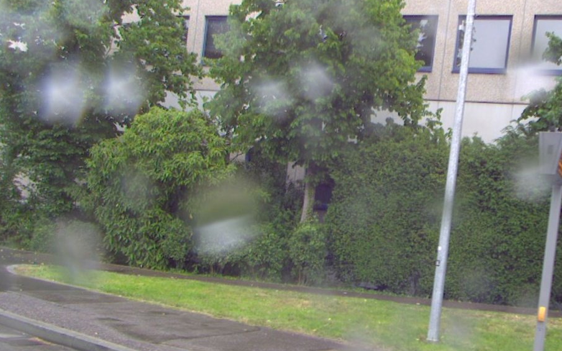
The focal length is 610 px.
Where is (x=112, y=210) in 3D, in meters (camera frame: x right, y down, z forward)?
(-4.84, 1.04, 19.02)

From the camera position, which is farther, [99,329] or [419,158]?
[419,158]

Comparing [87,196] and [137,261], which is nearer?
[137,261]

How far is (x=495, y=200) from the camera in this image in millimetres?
14229

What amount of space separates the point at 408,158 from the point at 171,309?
23.1ft

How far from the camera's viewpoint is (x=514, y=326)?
10362 millimetres

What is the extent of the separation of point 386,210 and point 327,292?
8.29 feet

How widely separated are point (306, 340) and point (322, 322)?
4.17 feet

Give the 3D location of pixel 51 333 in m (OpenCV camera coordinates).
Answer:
(-2.88, 1.95, 8.16)

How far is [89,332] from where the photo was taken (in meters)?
8.54

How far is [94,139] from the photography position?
67.5ft

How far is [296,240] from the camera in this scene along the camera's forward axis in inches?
640

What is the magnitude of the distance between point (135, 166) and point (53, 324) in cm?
989

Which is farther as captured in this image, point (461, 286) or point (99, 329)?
point (461, 286)

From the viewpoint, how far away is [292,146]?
16972 millimetres

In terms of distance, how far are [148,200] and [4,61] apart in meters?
6.32

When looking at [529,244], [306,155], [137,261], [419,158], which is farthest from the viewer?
[137,261]

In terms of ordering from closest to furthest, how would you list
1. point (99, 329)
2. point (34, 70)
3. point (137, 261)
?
1. point (99, 329)
2. point (137, 261)
3. point (34, 70)

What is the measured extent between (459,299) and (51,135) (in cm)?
1386

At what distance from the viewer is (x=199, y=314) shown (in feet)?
37.0

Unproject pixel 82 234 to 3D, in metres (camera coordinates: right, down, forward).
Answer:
(-5.91, 1.78, 19.70)

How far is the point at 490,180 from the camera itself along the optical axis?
14.3 m

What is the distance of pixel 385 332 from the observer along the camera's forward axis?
33.8ft
